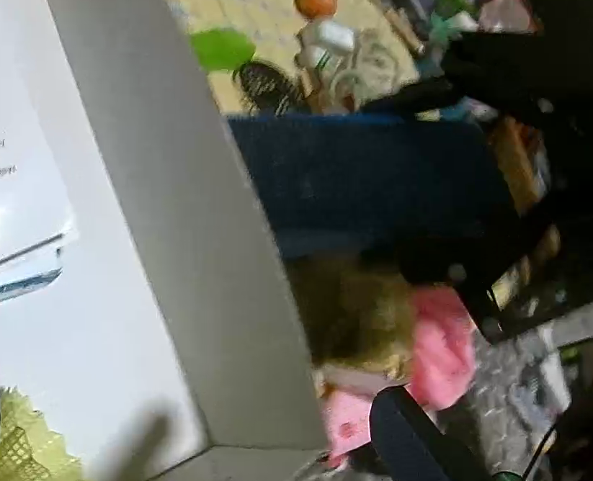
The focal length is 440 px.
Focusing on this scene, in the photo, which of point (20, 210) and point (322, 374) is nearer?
point (20, 210)

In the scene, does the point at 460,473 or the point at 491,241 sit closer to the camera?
the point at 460,473

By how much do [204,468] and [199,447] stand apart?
2.3 centimetres

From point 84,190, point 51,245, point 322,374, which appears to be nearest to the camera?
point 51,245

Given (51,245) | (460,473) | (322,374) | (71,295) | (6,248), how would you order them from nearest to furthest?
(460,473)
(6,248)
(51,245)
(71,295)
(322,374)

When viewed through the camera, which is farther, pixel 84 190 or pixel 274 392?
pixel 84 190

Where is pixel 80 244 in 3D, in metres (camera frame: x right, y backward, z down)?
(-0.093, -0.176, 0.001)

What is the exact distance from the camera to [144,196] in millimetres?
187

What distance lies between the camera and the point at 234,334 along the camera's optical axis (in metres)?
0.17

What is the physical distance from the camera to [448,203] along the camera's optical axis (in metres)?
0.20

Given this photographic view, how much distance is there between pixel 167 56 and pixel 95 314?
0.374ft

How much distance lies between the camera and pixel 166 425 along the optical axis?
0.18 m

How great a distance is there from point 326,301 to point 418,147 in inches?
4.19

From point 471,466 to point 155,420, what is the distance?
0.14 m

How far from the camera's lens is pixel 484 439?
0.40 metres

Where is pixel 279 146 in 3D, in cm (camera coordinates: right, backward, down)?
(-0.6, -18.2, -3.9)

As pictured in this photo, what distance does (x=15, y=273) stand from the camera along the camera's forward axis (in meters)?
0.13

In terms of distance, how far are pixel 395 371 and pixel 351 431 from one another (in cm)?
4.1

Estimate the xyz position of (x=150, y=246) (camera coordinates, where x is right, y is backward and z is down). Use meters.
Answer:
(-0.064, -0.190, 0.002)

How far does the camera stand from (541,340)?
0.53m

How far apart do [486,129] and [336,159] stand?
0.64 metres

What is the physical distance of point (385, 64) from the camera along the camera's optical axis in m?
0.35

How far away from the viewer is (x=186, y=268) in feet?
0.59
